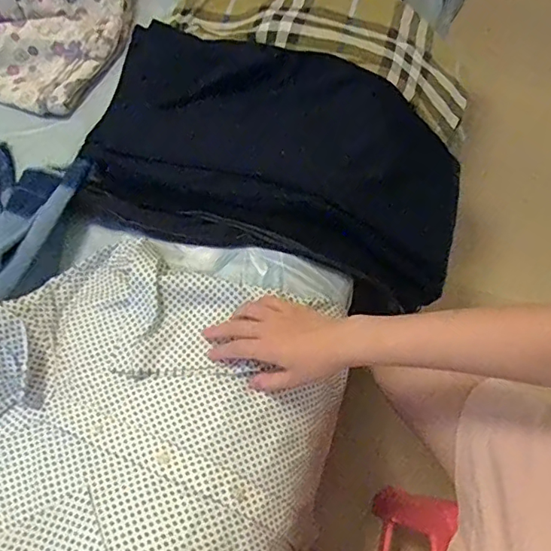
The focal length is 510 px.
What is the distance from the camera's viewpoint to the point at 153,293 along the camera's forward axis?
1.887 feet

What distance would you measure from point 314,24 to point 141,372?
0.513 metres

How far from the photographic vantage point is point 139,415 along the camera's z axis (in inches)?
20.89

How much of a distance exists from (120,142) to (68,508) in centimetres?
39.8

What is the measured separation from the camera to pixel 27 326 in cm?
56.5

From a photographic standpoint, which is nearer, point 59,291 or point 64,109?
point 59,291

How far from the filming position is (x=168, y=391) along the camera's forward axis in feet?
1.767

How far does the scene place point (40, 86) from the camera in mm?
776

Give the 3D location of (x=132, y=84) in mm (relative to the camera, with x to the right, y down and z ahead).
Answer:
(-181, -242, 651)

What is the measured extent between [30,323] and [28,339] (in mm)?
19

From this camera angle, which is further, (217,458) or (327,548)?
(327,548)

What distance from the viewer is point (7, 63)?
797 mm

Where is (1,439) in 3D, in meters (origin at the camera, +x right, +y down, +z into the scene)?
(-0.285, 0.170, 0.534)

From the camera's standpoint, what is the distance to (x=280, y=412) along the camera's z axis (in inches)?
21.40

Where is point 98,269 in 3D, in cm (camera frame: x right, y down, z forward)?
(-21.4, -0.7, 62.3)

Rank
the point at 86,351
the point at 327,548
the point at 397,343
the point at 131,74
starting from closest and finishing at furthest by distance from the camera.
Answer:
1. the point at 397,343
2. the point at 86,351
3. the point at 131,74
4. the point at 327,548

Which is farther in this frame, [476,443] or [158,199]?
[158,199]

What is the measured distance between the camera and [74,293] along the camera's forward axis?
610 millimetres

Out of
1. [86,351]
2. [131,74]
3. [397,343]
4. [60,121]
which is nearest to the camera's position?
[397,343]

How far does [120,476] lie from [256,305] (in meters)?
0.214

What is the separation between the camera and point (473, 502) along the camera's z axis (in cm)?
49.2

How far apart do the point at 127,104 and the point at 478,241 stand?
944mm

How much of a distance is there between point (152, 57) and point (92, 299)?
0.319 meters
